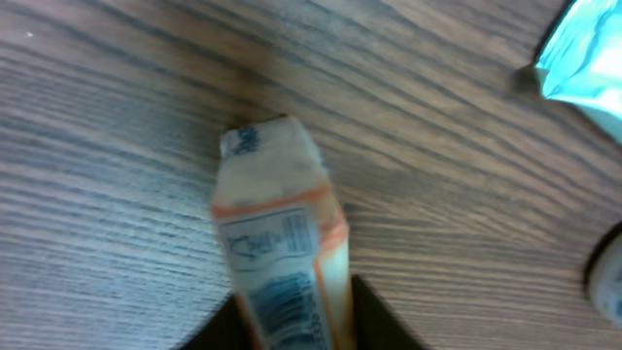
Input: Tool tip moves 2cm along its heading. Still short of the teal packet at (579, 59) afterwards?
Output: Yes.
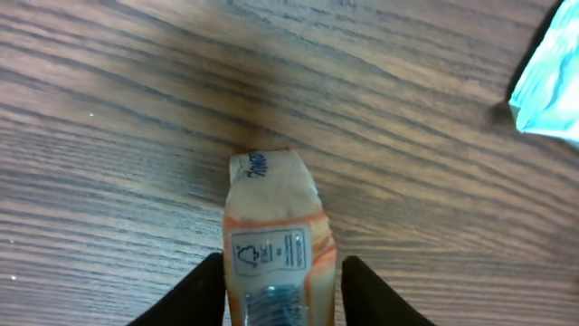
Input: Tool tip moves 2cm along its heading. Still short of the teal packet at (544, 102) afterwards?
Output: Yes.
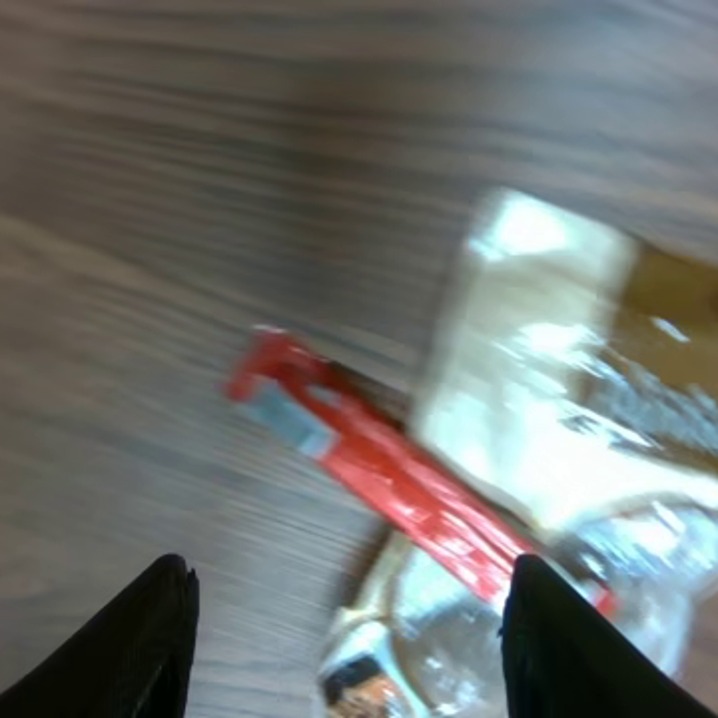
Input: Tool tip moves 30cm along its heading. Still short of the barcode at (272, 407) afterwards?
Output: No.
